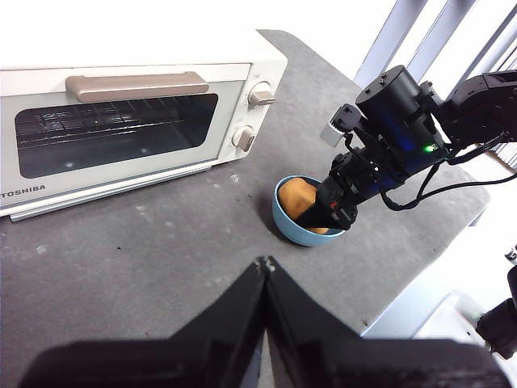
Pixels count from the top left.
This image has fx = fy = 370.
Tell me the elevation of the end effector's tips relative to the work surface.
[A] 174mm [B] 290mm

[B] 290mm

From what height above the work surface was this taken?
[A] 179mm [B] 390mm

[B] 390mm

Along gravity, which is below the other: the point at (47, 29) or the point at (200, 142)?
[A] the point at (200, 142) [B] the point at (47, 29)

[A] the point at (200, 142)

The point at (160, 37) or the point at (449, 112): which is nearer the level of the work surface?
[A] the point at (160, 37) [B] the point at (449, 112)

[A] the point at (160, 37)

